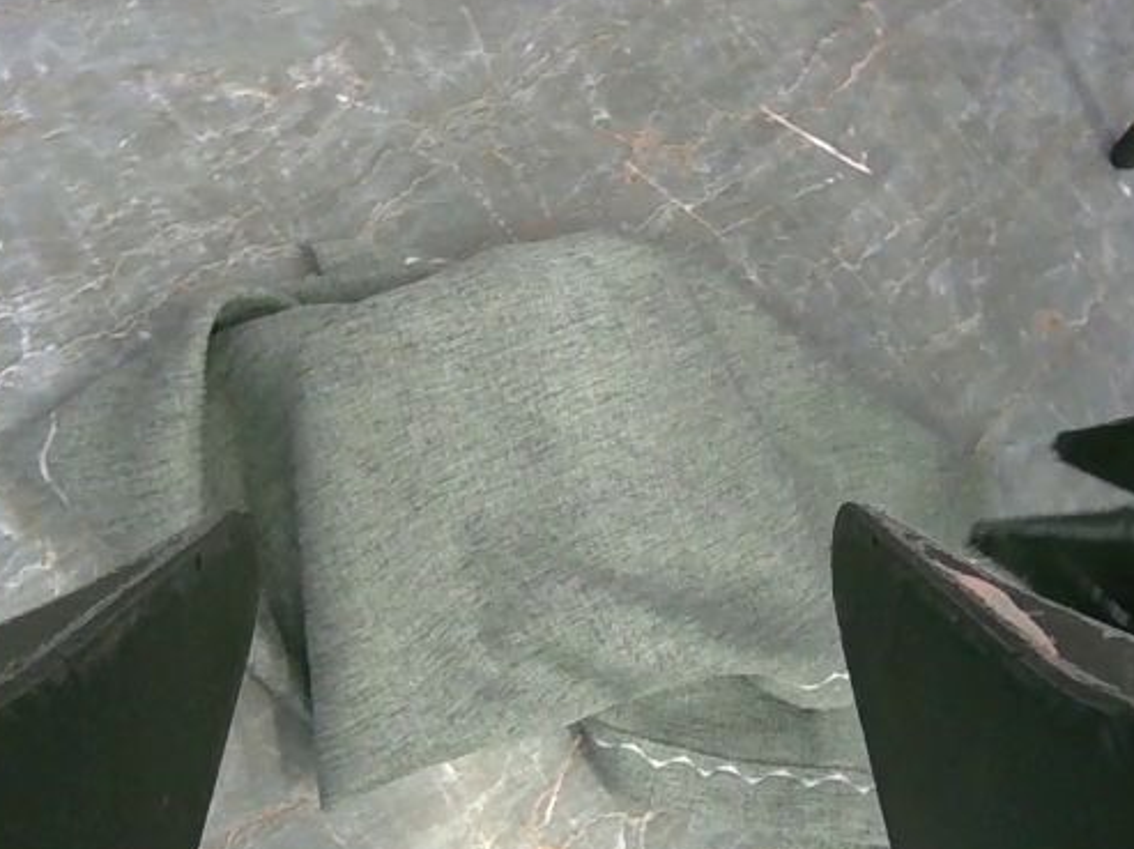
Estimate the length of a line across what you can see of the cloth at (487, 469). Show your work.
True span ≈ 17.4 cm
Endpoints: (470, 750), (501, 250)
Span in the image = √((501 − 470)² + (750 − 250)²) = 501 px
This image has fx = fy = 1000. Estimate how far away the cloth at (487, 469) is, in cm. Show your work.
Distance = focal length × true span / span in the image = 1000 × 17.4 / 501 = 34.7 cm
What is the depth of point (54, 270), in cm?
34.4
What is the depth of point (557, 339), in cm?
36.0
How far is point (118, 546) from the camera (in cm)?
32.9
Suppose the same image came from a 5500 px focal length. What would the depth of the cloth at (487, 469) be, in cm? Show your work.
Distance = focal length × true span / span in the image = 5500 × 17.4 / 501 = 191.0 cm
